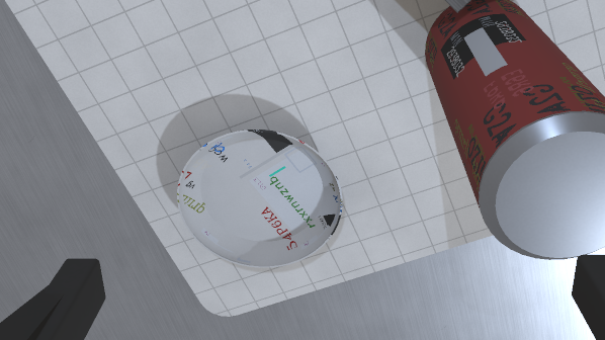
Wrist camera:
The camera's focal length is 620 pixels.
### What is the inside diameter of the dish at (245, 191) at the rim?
8.6 cm.

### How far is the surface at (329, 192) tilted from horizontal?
42°.

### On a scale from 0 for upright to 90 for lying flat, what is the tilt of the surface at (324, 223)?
46°.

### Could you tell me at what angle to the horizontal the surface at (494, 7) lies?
90°.

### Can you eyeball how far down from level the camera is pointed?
59°.

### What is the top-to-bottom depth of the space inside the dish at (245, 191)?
1.0 cm.

